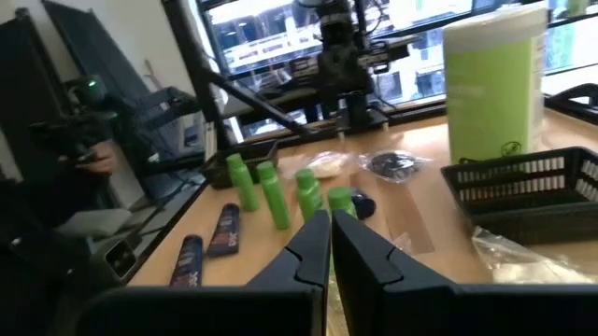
Lining my fingers up with the cap seen at (304, 176) takes a sideways move of 12mm to the left.
Only counting the approach direction, the green bottle seen at (266, 171) is forward of the fingertip plane by 290mm.
Compared with the jaws, the green bottle seen at (266, 171) is off to the left.
The fingertips would draw level with the cap seen at (304, 176) after a forward move of 235mm.
